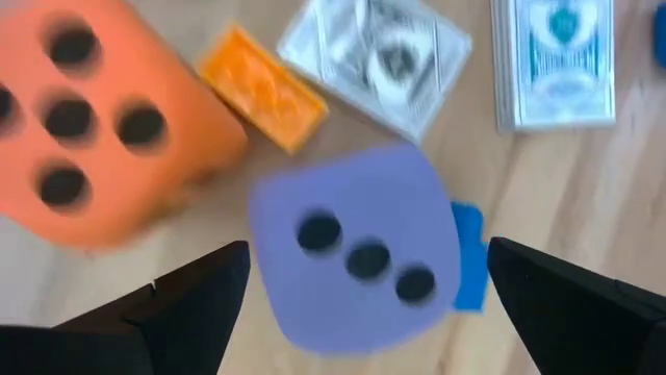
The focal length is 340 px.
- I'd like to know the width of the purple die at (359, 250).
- 7.5 cm
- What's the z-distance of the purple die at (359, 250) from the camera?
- 12.6 cm
